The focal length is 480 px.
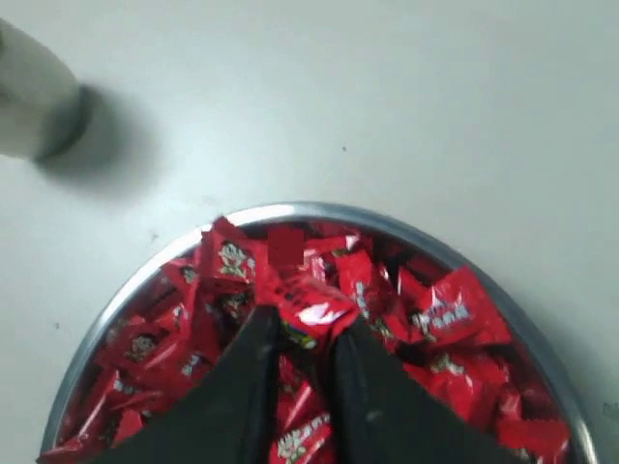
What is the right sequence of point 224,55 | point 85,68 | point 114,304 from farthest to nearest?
point 85,68, point 224,55, point 114,304

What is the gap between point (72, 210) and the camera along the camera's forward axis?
307mm

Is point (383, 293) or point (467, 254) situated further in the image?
point (467, 254)

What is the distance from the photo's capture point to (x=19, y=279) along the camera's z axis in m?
0.30

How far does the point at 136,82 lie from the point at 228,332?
0.19 metres

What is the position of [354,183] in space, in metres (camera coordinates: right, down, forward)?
(0.025, -0.015, 0.254)

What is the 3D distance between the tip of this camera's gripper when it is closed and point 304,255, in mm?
96

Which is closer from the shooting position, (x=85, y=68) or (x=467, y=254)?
(x=467, y=254)

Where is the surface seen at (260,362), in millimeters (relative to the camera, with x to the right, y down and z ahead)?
(-9, 28, 87)

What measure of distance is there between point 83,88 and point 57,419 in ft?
0.72

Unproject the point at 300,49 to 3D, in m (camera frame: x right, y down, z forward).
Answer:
(-0.005, -0.098, 0.289)

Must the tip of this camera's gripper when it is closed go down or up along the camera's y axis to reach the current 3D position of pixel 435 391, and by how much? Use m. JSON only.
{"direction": "down", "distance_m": 0.037}

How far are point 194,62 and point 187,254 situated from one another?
0.486 ft

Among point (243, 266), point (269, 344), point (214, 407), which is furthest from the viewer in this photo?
point (243, 266)

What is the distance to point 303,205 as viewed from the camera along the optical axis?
219mm

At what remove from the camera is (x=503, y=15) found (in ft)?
0.83

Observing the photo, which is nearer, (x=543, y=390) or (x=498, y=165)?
(x=543, y=390)

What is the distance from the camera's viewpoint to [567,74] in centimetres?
23.5

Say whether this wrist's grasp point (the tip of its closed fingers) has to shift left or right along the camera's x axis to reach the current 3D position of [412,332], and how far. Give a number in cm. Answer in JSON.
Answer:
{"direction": "right", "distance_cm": 4.1}

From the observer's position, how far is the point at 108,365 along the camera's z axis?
0.751 feet

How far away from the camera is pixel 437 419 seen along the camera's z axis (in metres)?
0.07

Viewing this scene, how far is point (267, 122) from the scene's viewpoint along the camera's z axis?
28.2cm

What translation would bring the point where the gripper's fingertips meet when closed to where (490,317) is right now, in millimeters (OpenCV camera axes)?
(68, 7, 56)

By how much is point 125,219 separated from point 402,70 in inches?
7.32

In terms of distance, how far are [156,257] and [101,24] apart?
20.9cm

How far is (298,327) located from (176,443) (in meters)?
0.04

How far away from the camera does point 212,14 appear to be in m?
0.32
